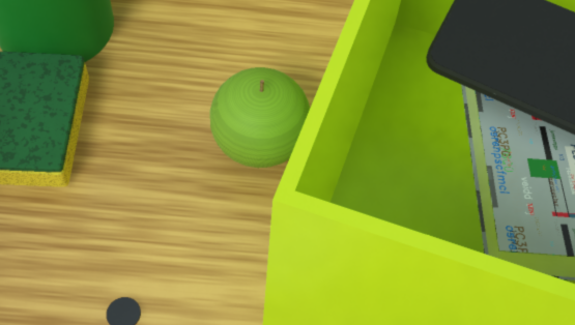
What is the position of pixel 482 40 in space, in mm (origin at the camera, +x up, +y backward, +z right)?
(67, -420, 107)

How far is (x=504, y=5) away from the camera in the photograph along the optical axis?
16.87 inches

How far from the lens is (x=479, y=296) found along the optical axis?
0.288 metres

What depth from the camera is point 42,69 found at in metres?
0.540

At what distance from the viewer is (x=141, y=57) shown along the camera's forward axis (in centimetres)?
58.3

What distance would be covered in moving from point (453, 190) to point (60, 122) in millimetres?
272

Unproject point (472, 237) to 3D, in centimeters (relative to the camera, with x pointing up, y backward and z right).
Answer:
(-5.1, -51.8, 12.5)

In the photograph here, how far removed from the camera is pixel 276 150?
0.500 metres

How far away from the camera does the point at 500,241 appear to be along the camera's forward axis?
36.3 centimetres

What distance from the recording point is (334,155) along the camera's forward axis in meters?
0.421

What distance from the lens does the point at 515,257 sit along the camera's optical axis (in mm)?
367

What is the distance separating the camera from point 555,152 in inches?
15.78

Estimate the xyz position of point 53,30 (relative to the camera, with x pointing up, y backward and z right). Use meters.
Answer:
(0.091, -0.536, -0.162)
